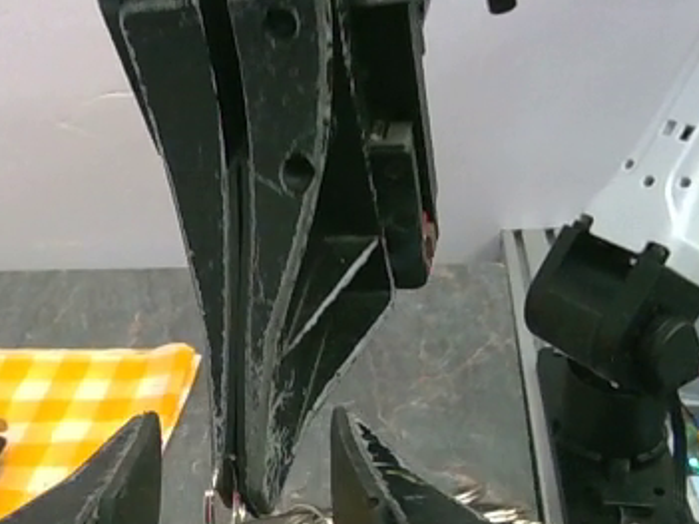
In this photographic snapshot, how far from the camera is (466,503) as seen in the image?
490 mm

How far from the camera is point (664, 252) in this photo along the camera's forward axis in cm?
42.3

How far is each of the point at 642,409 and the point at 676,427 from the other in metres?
0.062

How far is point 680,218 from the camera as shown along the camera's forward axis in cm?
42.8

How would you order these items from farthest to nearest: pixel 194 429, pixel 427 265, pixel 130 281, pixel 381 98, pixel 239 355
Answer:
pixel 130 281 > pixel 194 429 > pixel 427 265 > pixel 381 98 > pixel 239 355

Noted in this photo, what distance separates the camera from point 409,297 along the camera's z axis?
2.308 feet

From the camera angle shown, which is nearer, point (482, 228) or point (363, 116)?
point (363, 116)

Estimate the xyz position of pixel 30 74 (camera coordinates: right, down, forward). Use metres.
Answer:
(-0.312, -0.184, 0.749)

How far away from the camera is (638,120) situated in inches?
29.23

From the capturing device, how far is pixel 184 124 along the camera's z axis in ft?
0.614

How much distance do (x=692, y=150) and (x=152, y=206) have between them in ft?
1.760

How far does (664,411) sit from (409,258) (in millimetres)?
326

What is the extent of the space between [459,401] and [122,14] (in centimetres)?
44.8

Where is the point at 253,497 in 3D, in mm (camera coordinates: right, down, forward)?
(-23, 56, 181)

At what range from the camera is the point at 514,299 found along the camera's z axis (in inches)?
27.29

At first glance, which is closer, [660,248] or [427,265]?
[427,265]

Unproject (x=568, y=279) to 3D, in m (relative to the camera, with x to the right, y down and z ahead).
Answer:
(0.121, 0.011, 0.453)

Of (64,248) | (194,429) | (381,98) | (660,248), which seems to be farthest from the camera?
(64,248)

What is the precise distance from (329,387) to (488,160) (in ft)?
1.926

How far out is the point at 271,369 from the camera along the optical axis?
18.3cm

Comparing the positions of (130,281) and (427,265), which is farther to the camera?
(130,281)

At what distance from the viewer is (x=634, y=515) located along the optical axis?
459 mm

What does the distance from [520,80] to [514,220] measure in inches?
5.45
